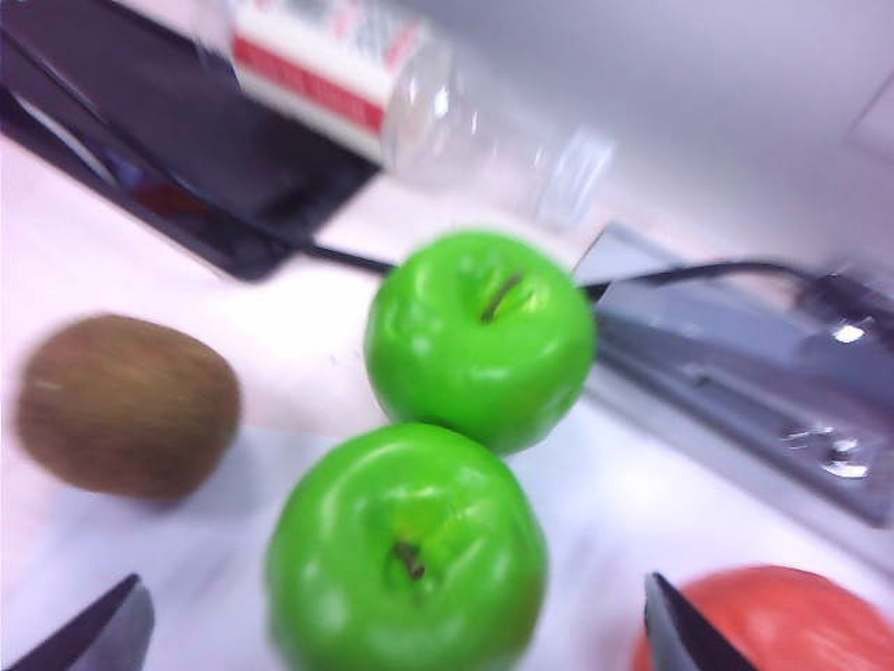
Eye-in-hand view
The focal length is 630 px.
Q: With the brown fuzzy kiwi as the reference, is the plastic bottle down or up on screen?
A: Up.
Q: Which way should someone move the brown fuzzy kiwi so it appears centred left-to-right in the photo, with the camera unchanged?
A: Right.
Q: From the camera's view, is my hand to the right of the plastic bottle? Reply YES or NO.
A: YES.
